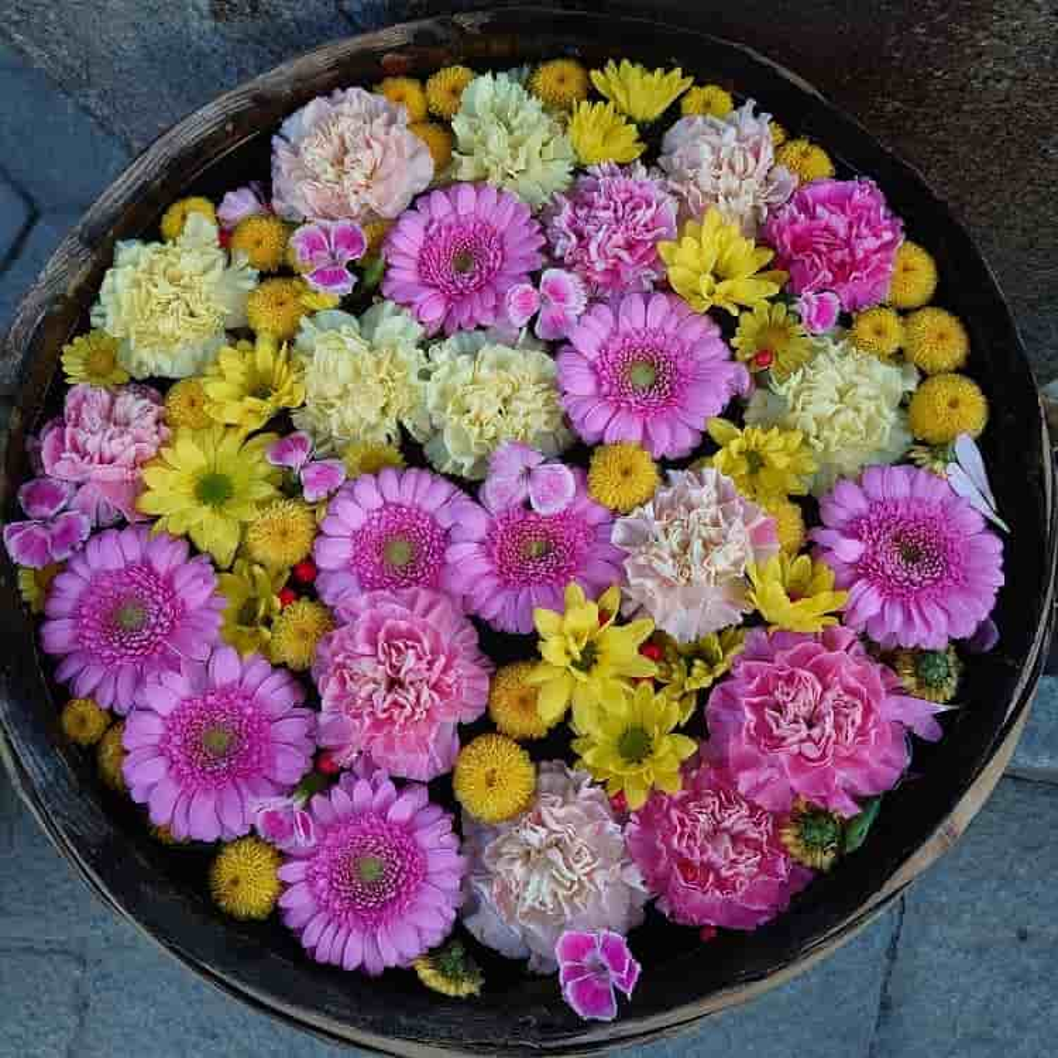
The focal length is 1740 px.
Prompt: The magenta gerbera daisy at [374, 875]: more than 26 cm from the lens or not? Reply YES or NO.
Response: YES

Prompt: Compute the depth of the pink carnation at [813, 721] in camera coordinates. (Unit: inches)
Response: 22.9 in

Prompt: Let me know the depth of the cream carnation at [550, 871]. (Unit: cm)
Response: 58.8 cm

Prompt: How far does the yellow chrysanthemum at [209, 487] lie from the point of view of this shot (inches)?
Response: 25.1 in

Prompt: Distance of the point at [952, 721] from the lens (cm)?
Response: 62.2 cm

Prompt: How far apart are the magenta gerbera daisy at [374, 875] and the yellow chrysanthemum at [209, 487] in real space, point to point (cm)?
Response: 15.4 cm

